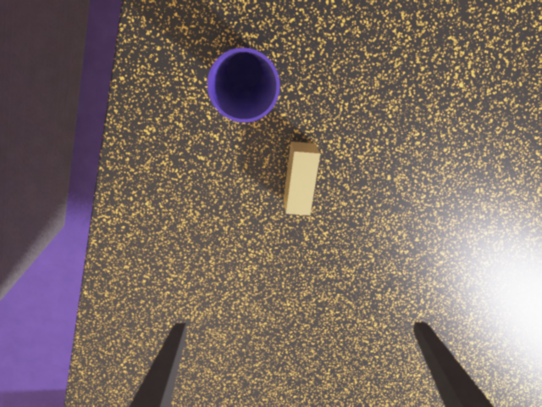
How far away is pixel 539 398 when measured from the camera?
30.23 inches

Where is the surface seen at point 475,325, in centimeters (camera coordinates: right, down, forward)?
(35.1, 20.8, 67.3)

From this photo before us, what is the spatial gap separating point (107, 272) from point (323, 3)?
0.47m

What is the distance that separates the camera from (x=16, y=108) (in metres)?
0.78

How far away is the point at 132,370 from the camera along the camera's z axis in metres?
0.68

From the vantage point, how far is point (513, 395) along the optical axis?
0.76m

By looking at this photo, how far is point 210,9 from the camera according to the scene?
0.44m

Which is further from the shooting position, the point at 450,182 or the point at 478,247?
the point at 478,247

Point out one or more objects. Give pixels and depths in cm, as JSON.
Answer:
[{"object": "block", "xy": [301, 178], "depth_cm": 49.1}, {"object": "cup", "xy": [243, 85], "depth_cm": 47.3}]

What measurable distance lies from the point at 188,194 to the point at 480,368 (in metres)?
0.62

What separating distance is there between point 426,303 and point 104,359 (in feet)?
1.79

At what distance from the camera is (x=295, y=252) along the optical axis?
58.8 centimetres

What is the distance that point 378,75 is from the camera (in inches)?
18.95

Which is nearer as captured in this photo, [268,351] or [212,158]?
[212,158]

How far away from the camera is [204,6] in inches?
17.24

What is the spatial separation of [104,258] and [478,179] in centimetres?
54.7

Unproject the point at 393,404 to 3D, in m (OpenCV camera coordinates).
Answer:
(0.234, 0.384, 0.752)
